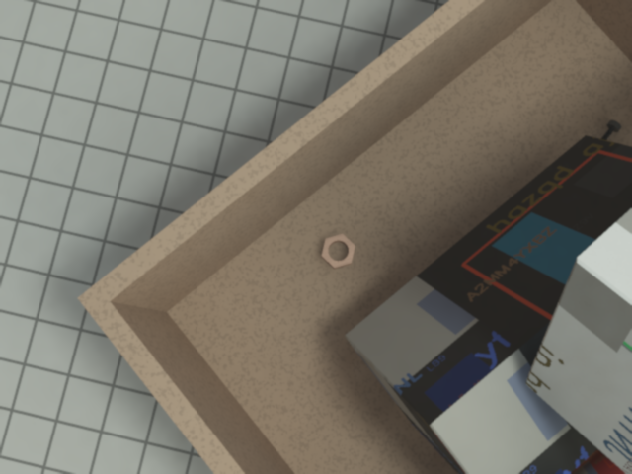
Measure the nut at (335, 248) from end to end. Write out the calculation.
Physical size ≈ 1.8 cm
Opposite edges: (326, 239), (350, 263)
Size in the image = √((350 - 326)² + (263 - 239)²) = 34 px
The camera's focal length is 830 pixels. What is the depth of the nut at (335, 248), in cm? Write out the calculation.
Distance from the camera = focal length × physical size / size in the image = 830 × 1.8 / 34 = 43.9 cm
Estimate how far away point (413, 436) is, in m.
0.429
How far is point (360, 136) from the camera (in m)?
0.402
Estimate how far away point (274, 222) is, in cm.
43.7
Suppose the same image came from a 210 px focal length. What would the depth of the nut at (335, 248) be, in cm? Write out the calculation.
Distance from the camera = focal length × physical size / size in the image = 210 × 1.8 / 34 = 11.1 cm
